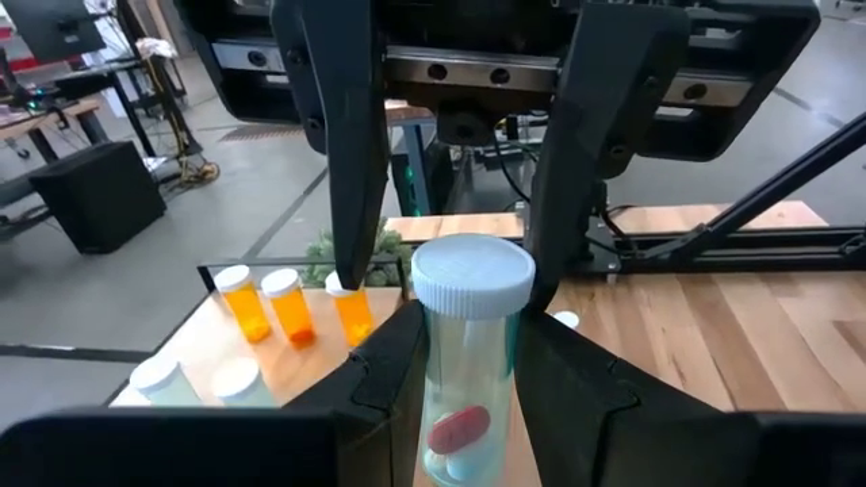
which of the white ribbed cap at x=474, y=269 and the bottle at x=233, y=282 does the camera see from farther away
The bottle
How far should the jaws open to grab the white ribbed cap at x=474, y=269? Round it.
3 cm
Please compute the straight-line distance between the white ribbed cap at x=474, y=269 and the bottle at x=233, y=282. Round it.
29 cm
